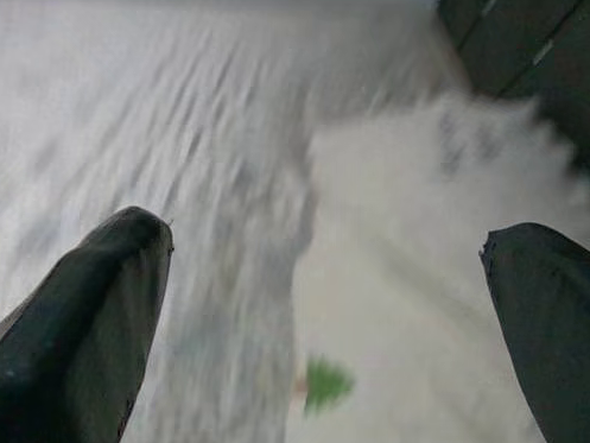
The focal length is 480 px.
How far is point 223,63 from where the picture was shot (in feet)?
3.449

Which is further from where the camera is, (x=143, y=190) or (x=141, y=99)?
(x=141, y=99)

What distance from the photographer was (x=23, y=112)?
854mm

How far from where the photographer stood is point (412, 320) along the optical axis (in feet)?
1.214

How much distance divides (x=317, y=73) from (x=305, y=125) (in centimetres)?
22.4

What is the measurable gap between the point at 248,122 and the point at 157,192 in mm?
242

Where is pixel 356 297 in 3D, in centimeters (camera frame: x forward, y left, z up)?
(37.8, -4.9, -5.9)

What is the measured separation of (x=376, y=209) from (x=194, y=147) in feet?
1.461

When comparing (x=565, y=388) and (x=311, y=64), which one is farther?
(x=311, y=64)

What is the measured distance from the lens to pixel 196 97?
0.923 m

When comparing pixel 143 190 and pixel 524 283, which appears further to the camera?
pixel 143 190

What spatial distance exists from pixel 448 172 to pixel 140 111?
606 mm

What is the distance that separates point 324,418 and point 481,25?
2.802 ft

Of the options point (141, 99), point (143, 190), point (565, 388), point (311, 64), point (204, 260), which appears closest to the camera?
point (565, 388)

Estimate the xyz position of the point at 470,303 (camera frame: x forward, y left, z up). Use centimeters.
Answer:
(36.4, -13.2, -6.1)

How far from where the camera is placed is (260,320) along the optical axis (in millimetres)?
548

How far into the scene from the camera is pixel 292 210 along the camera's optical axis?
0.694 meters

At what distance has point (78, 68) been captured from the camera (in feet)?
3.280

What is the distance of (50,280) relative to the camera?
0.068 meters

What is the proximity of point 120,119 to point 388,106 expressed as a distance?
0.501 meters

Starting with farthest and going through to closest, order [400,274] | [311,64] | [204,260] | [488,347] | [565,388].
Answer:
[311,64], [204,260], [400,274], [488,347], [565,388]

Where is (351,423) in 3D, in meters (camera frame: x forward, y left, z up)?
(0.334, -0.039, -0.139)

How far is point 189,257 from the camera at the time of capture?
2.009 feet
